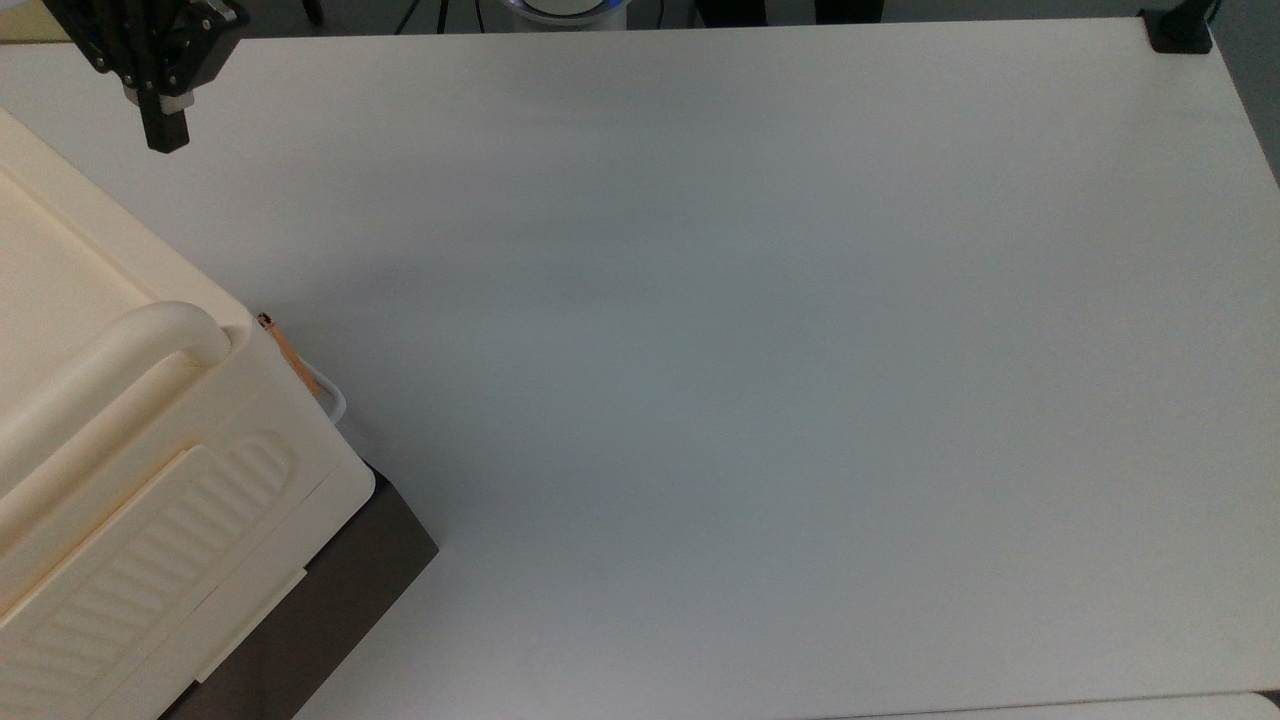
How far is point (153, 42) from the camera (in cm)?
49.8
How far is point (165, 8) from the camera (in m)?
0.484
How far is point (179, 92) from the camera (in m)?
0.511
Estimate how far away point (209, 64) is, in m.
0.505
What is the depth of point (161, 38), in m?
0.511
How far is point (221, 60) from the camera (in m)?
0.513
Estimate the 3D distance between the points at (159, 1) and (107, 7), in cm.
3.3
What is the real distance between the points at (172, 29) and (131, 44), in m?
0.025
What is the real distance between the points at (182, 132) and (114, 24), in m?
0.069
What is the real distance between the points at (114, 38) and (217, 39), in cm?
6.7
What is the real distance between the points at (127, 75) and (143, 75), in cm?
1.2
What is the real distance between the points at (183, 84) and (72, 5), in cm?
7.8
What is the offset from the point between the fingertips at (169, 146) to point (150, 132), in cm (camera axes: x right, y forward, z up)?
-0.3, -1.5, 0.5
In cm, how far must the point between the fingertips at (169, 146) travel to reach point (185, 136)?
1.6
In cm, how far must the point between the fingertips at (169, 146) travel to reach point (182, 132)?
1.7
